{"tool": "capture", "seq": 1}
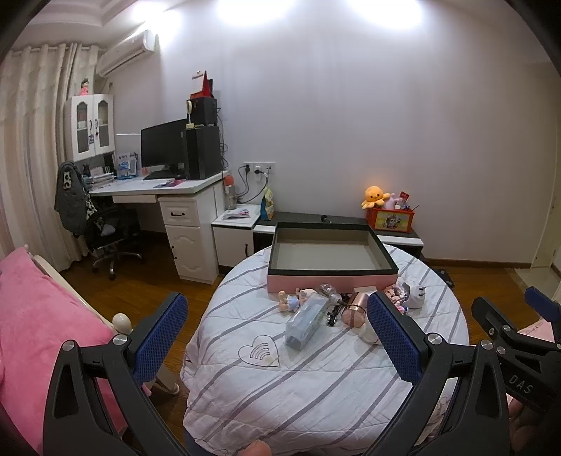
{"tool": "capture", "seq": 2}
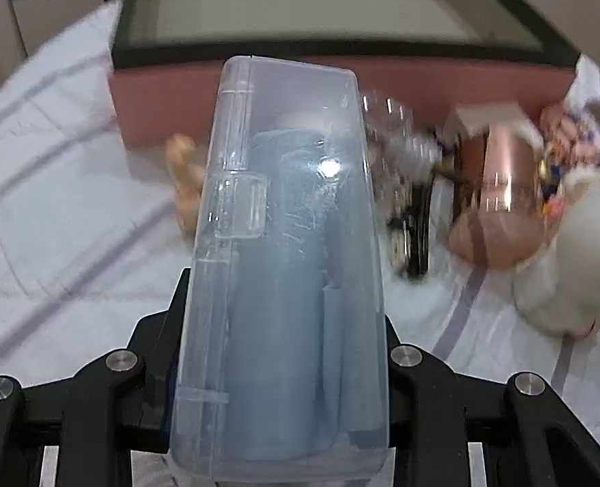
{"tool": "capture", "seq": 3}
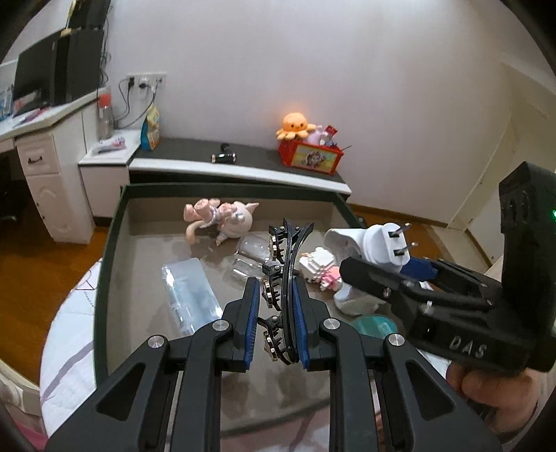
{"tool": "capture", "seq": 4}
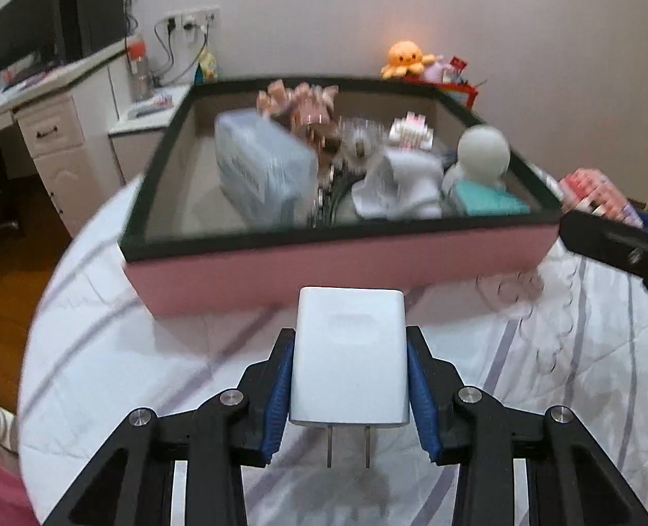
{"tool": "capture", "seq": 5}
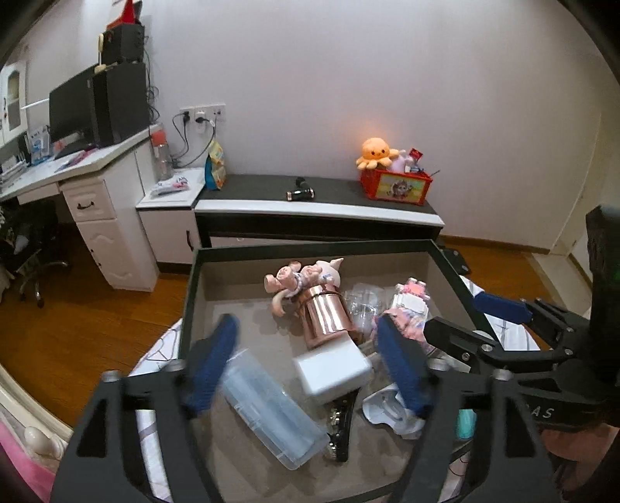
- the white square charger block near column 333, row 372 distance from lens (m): 0.17
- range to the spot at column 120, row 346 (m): 0.80
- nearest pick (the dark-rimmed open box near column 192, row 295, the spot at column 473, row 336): spot at column 473, row 336
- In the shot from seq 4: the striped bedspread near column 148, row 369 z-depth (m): 0.14
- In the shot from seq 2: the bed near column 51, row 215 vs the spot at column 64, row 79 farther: spot at column 64, row 79
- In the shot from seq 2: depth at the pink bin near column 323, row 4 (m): 0.29
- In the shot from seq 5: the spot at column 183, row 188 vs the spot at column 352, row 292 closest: spot at column 352, row 292
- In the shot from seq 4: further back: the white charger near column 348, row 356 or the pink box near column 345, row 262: pink box
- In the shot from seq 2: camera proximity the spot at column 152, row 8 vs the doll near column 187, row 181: doll near column 187, row 181
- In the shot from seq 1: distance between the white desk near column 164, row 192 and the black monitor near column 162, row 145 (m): 0.59
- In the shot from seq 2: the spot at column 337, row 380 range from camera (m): 0.08
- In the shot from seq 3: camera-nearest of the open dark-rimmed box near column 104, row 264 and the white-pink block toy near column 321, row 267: open dark-rimmed box
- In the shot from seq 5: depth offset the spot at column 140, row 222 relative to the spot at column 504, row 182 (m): -0.33
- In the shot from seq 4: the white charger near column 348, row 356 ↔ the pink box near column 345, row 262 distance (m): 0.07
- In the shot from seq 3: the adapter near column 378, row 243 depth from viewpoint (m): 0.12
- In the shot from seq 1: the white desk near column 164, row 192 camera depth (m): 1.25
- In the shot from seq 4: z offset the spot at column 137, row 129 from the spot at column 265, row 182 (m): 0.73
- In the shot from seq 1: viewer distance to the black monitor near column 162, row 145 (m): 1.53
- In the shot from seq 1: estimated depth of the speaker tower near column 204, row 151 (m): 1.35
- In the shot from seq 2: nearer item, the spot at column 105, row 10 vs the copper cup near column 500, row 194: copper cup near column 500, row 194
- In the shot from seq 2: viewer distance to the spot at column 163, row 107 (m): 0.18
